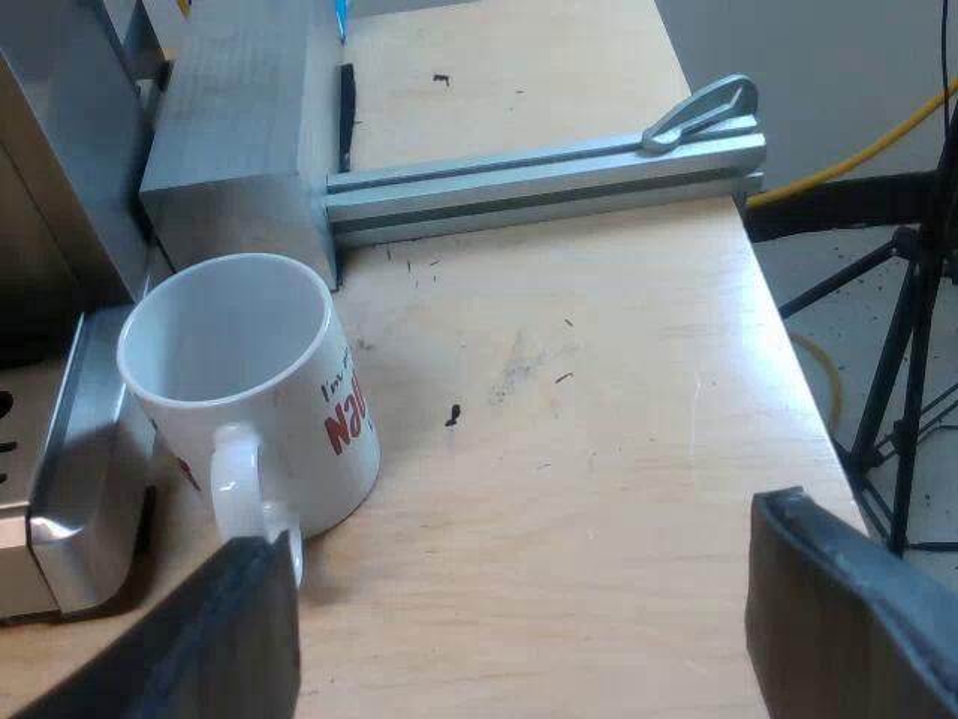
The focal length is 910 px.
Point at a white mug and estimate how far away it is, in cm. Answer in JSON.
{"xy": [234, 355], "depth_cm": 40.4}
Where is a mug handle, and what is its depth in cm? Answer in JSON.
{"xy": [241, 510], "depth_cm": 31.4}
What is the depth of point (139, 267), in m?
0.435
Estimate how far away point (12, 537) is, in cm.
34.1
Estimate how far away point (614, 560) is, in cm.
36.9
